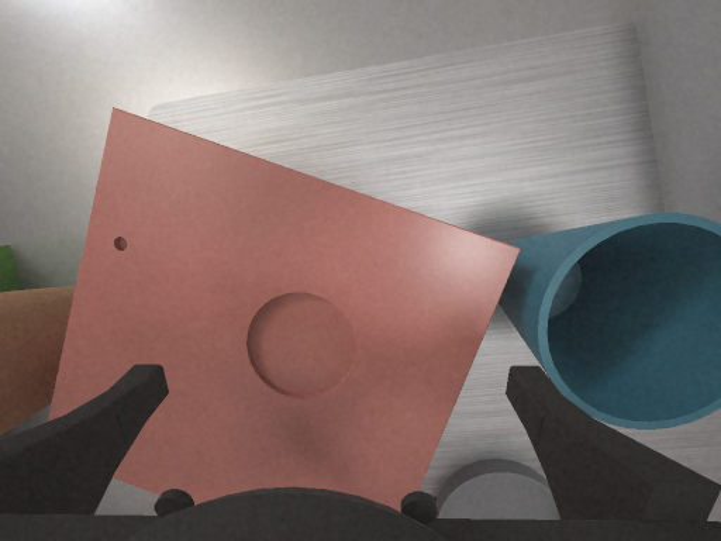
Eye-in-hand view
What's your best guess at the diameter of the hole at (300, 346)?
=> 4.3 cm
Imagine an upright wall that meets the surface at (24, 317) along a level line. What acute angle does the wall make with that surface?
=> 4°
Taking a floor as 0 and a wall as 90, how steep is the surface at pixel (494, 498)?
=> 0°
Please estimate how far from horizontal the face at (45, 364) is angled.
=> 86°
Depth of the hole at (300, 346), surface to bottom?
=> 0.3 cm
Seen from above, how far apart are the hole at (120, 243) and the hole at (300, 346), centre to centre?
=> 7.9 cm
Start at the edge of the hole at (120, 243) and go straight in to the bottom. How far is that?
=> 0.3 cm
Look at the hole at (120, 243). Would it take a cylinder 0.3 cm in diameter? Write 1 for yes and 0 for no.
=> 1
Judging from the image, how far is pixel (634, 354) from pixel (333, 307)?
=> 12.9 cm
